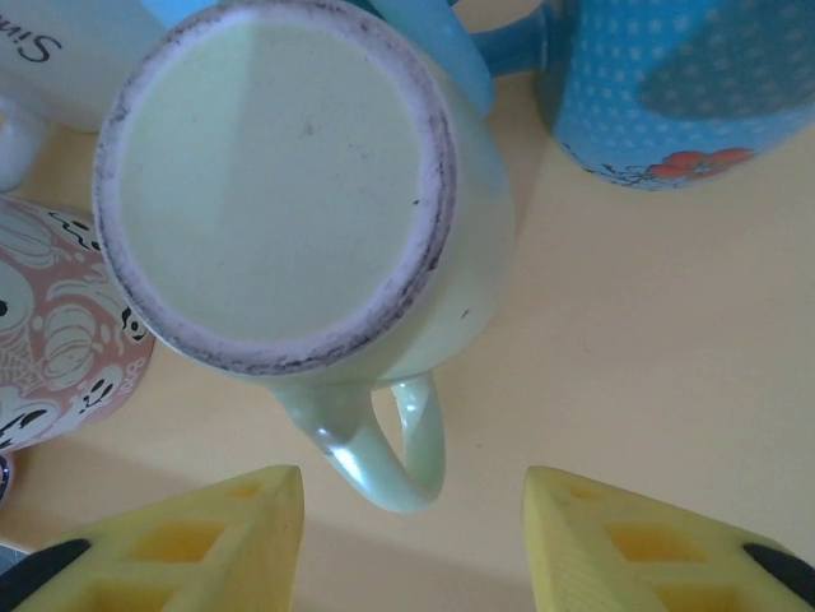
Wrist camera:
Say the depth of the white mug at (69, 51).
A: 14.2 centimeters
B: 3.1 centimeters
C: 6.6 centimeters
D: 30.3 centimeters

A

Up-down offset from the TCP line to the white mug at (69, 51), per the wrist camera?
A: 7.5 centimeters down
B: 7.5 centimeters up

B

Test item: indicate whether the white mug at (69, 51) is located left or right of the gripper.
A: left
B: right

A

